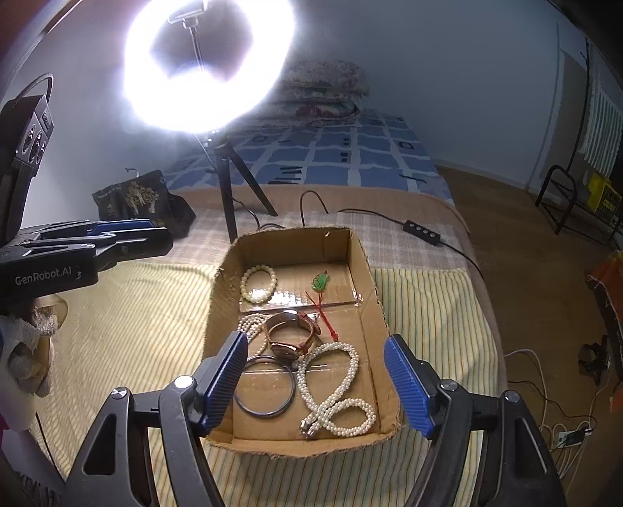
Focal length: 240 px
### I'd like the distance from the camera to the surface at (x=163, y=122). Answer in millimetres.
About 264 millimetres.

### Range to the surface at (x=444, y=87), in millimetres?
The depth is 981 millimetres.

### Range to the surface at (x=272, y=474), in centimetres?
It's about 17.4 centimetres away.

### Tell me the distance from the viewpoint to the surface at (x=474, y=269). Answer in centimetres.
34.5 centimetres, roughly.

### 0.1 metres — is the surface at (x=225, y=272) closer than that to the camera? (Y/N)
N

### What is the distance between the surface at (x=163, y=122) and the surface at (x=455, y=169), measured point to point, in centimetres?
My estimate is 174.3 centimetres.

